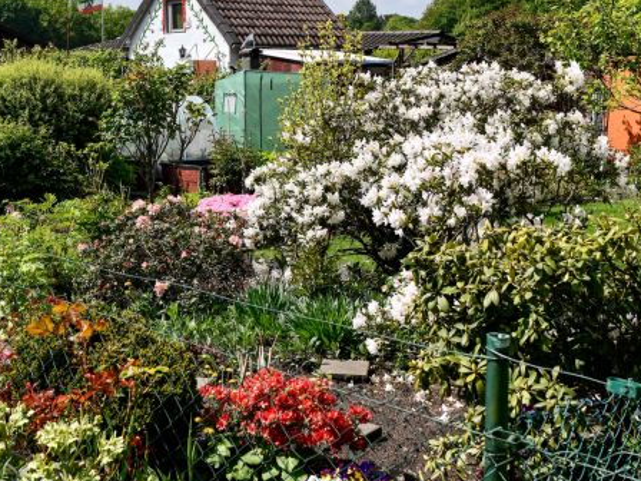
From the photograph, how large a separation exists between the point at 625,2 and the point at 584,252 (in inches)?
290

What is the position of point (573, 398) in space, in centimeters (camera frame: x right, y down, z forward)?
(107, 67, 446)

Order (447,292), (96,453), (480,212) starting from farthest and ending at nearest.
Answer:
(480,212) > (447,292) > (96,453)

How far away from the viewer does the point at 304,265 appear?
26.6 feet

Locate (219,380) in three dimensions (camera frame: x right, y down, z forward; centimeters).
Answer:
(-56, 77, 564)

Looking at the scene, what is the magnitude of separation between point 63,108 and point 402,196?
9.54 metres

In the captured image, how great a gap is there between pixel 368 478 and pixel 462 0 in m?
68.8

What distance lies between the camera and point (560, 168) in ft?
22.5

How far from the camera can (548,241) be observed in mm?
4811

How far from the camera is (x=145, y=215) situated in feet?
28.7

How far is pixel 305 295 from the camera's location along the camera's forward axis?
26.0 ft

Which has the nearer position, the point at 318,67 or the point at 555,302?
the point at 555,302

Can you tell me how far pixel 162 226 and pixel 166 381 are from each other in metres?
3.82

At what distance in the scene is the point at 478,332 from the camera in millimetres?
4785

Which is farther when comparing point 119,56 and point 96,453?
point 119,56

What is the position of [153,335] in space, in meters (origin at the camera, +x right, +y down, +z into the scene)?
(-0.85, 0.49, 5.20)

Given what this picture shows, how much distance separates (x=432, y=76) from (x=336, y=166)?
5.32 ft

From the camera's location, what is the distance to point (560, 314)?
15.8 feet

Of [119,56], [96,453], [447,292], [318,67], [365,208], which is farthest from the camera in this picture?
[119,56]

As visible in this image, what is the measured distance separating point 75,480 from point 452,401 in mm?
2444

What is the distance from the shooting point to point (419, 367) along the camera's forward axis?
15.1ft

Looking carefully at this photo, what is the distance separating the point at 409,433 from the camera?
5813mm
